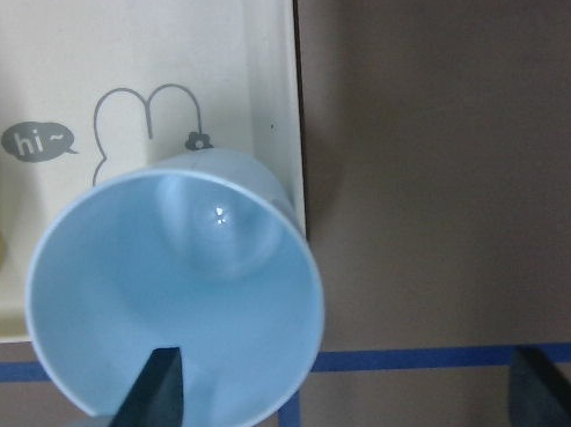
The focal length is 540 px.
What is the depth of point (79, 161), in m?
0.213
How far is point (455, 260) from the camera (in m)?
0.228
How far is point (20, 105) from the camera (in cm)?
20.8
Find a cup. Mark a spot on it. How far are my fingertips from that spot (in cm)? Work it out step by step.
Where the fingertips would meet: at (351, 357), depth ≈ 16.0 cm
Cup: at (173, 301), depth ≈ 19.6 cm
Ahead = object depth − fingertip depth = 19.6 − 16.0 = 3.6 cm
Right of the fingertips ≈ -6.2 cm
Down from the fingertips ≈ -0.8 cm
Straight-line distance = √(ahead² + right² + down²) = √(3.6² + (-6.2)² + (-0.8)²) = 7.2 cm
